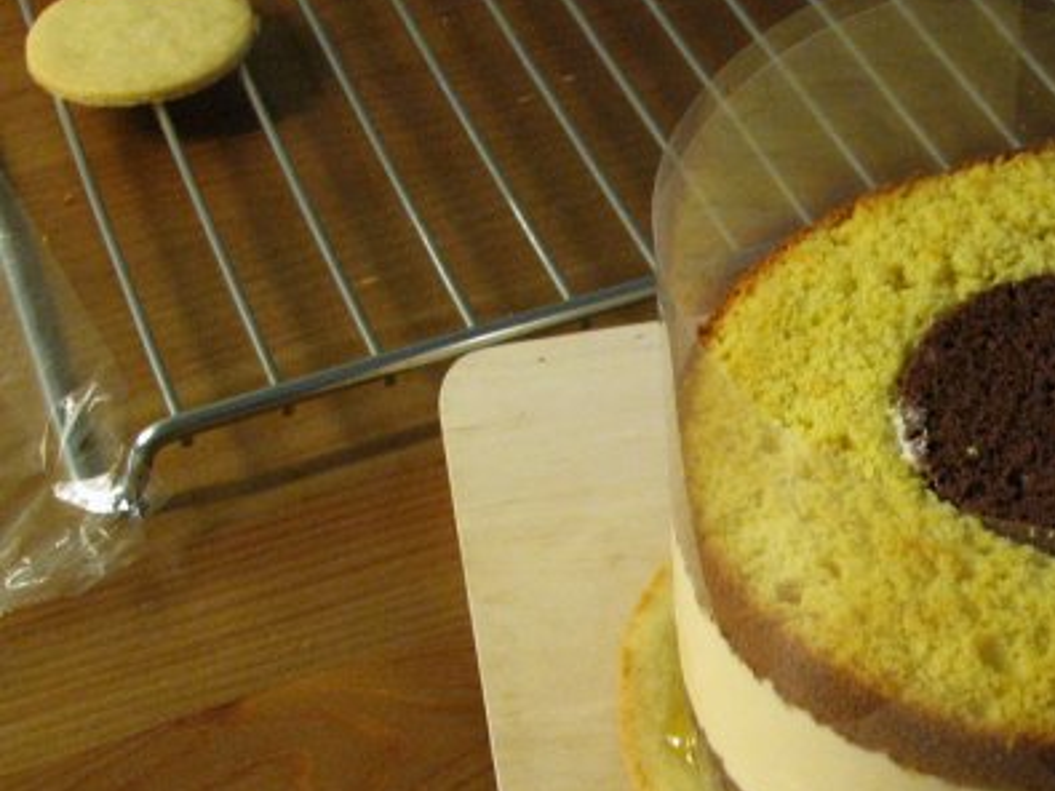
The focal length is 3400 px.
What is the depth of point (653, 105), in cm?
101.5
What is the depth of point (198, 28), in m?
1.00
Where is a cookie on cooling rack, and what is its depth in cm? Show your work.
Pixel: (140, 38)
Opposite edges: (25, 57), (255, 17)
Size in the image = √((255 - 25)² + (57 - 17)²) = 233 px
Physical size ≈ 6.8 cm
Distance from the camera = focal length · physical size / size in the image = 3400 · 6.8 / 233 = 99.2 cm
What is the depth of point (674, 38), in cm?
103.0
